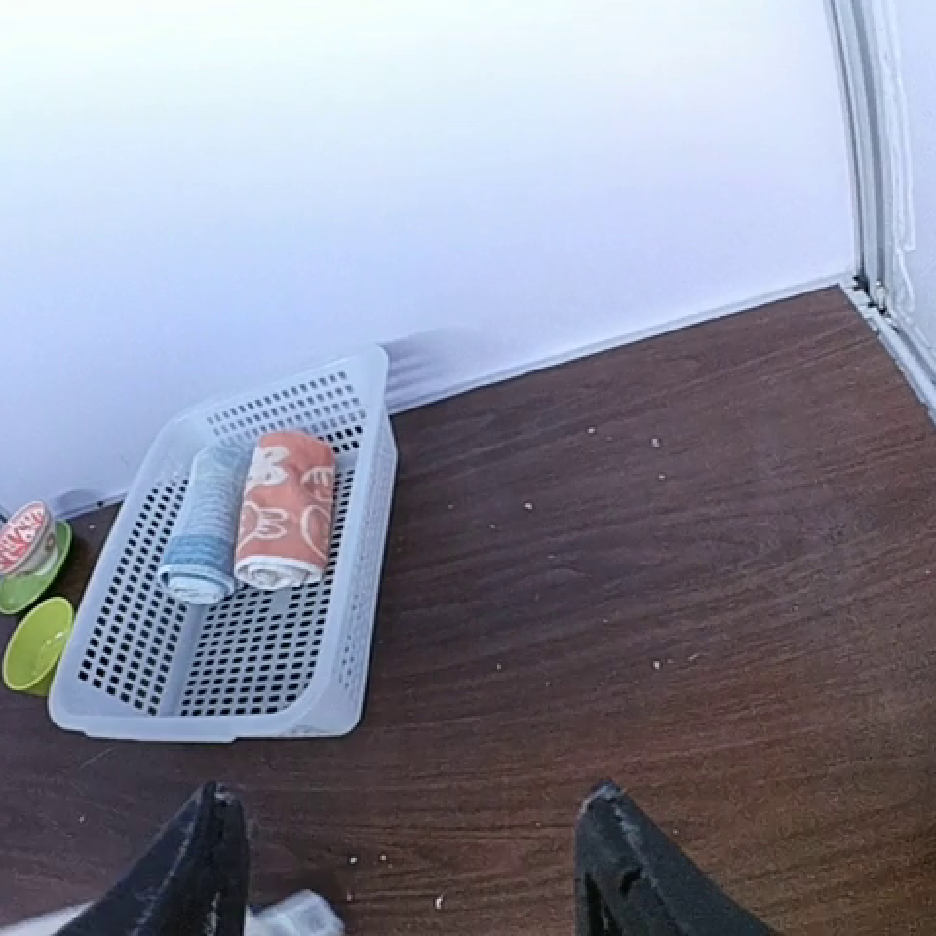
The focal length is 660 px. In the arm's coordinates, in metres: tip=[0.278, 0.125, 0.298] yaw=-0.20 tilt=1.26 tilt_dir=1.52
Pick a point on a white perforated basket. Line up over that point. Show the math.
White perforated basket: pixel (262, 663)
Spot straight below the gripper: (642, 931)
Offset right in the image ≈ -0.256 m
Offset up in the image ≈ 0.234 m
Image right, in the arm's axes = (cos(yaw), sin(yaw)) = (cos(-0.20), sin(-0.20)) = (0.980, -0.199)
Image up, in the arm's axes = (-sin(yaw), cos(yaw)) = (0.199, 0.980)
Move = offset right * image right + offset up * image up = -0.256 * (0.980, -0.199) + 0.234 * (0.199, 0.980) = (-0.204, 0.280) m
Target = tip + move = (0.278, 0.125) + (-0.204, 0.280) = (0.074, 0.405) m
Distance to move = sqrt((-0.204)^2 + 0.280^2) = 0.346 m
Lined up before moving (within 0.02 m)? 0.346 >= 0.02, so no
